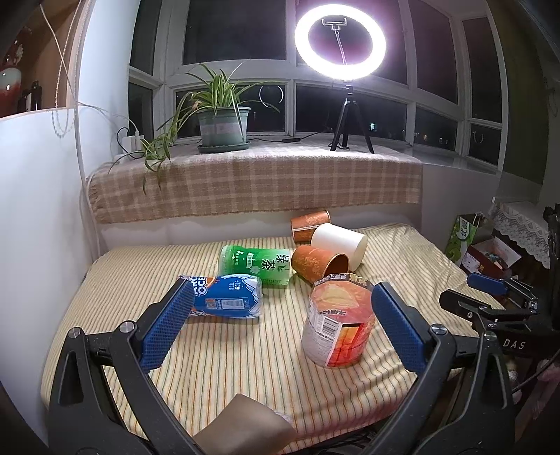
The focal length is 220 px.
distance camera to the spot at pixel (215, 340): 0.258 m.
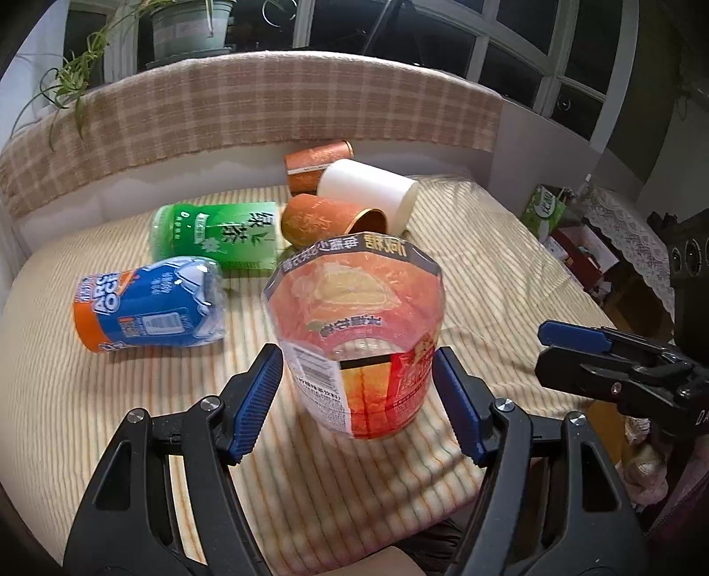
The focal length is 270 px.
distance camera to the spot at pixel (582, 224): 0.682 m.
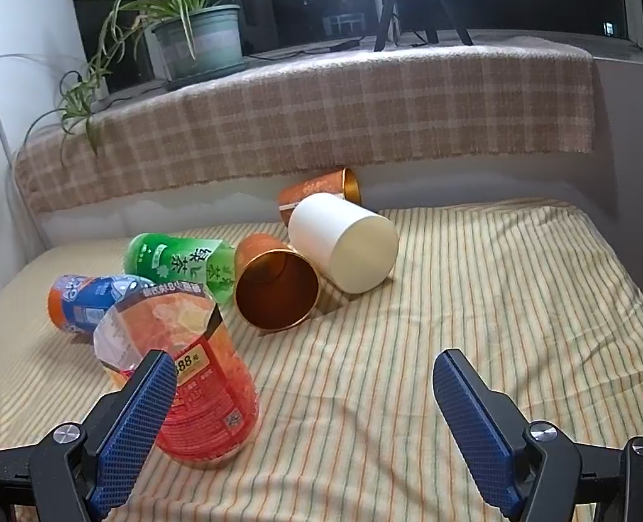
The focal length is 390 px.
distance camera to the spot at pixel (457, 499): 0.177 m.
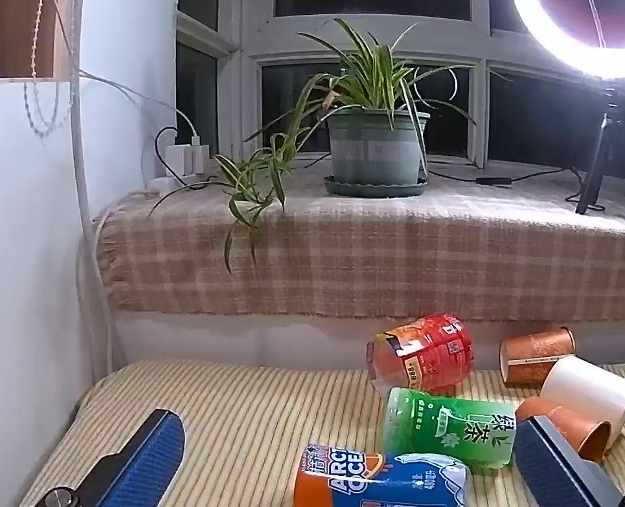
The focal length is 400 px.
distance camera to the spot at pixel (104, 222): 0.490 m.
